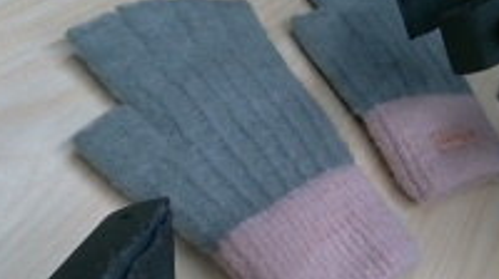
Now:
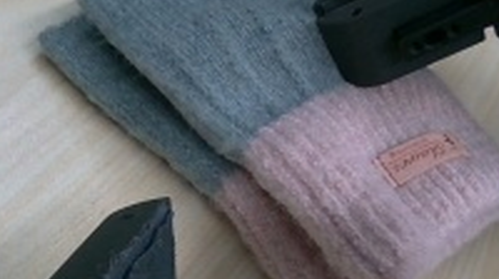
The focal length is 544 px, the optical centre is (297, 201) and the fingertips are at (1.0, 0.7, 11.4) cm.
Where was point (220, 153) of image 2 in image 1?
[216, 223]
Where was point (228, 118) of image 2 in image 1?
[218, 207]
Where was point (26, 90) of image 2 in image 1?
[64, 183]
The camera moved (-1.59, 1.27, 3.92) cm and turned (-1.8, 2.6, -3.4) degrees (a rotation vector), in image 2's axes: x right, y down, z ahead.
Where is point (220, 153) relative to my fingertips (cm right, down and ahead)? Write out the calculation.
Match in image 1: (216, 223)
Lens distortion: small
With the camera's turn undone = (216, 223) rotated by (1.8, -2.6, 3.4) degrees = (190, 200)
Disparity in y = 200 − 153 = 47 px
Pixels from centre = 200 − 201 = -1 px
Depth = (focal length × move down − pixels from centre × move ahead) ÷ disparity = (544 × 1.27 − (-1) × 3.92) ÷ 47 = (690.88 − (-3.92)) ÷ 47 = 694.8 ÷ 47 = 14.8 cm
Right of the camera = (x − centre x) × depth ÷ focal length = (220 − 297) × 14.8 ÷ 544 = -2.1 cm
Down from the camera = (y − centre y) × depth ÷ focal length = (153 − 201) × 14.8 ÷ 544 = -1.3 cm
From the fingertips = (right, down, depth) − fingertips = (-2.1, -1.3, 14.8) − (1.0, 0.7, 11.4) = (-3.1, -2.0, 3.4) cm
Would the fingertips close on that exact spot? no
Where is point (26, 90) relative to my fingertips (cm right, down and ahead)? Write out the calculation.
Match in image 1: (64, 183)
Lens distortion: small
With the camera's turn undone = (64, 183) rotated by (1.8, -2.6, 3.4) degrees = (36, 150)
Disparity in y = 150 − 90 = 60 px
Pixels from centre = 150 − 201 = -51 px
Depth = (focal length × move down − pixels from centre × move ahead) ÷ disparity = (544 × 1.27 − (-51) × 3.92) ÷ 60 = (690.88 − (-199.92)) ÷ 60 = 890.8 ÷ 60 = 14.8 cm
Right of the camera = (x − centre x) × depth ÷ focal length = (26 − 297) × 14.8 ÷ 544 = -7.4 cm
Down from the camera = (y − centre y) × depth ÷ focal length = (90 − 201) × 14.8 ÷ 544 = -3.0 cm
From the fingertips = (right, down, depth) − fingertips = (-7.4, -3.0, 14.8) − (1.0, 0.7, 11.4) = (-8.4, -3.7, 3.4) cm
Would the fingertips close on that exact spot? no
